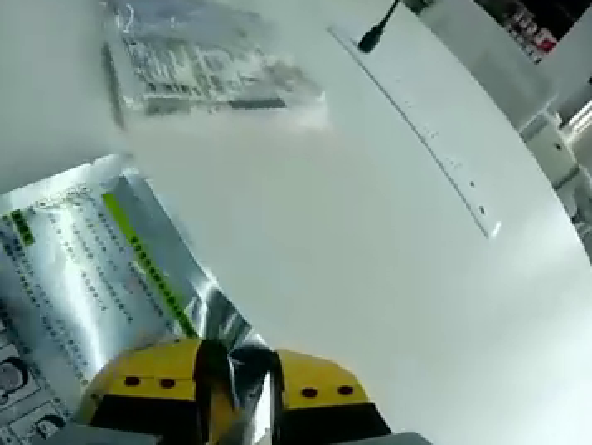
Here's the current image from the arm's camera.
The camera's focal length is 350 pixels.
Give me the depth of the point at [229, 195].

approx. 16.9 centimeters

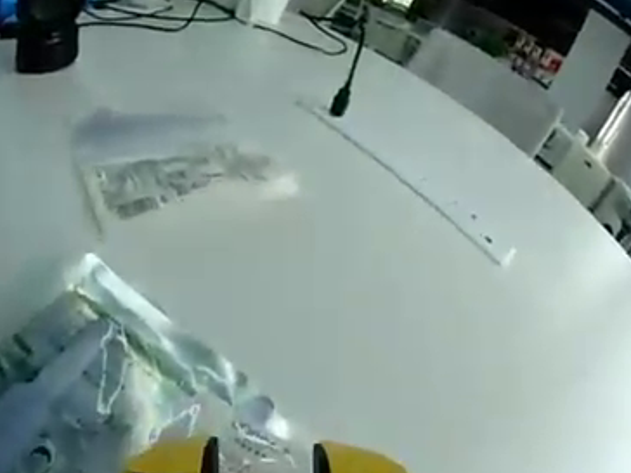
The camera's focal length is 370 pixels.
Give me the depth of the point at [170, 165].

approx. 25.1 centimeters

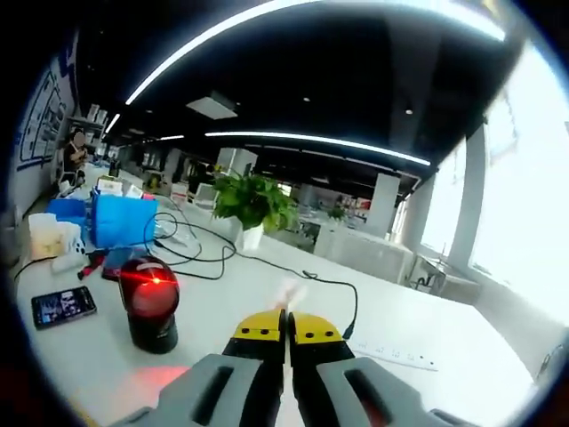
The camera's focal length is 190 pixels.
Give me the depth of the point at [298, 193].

approx. 541.3 centimeters

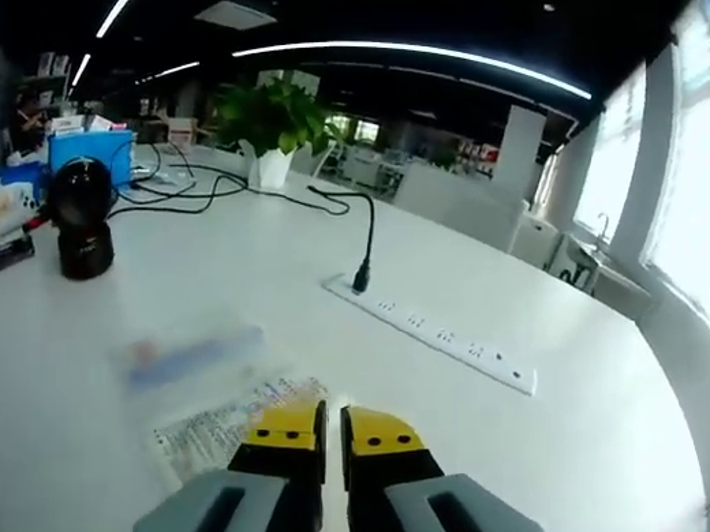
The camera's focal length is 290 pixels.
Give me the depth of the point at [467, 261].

approx. 62.0 centimeters

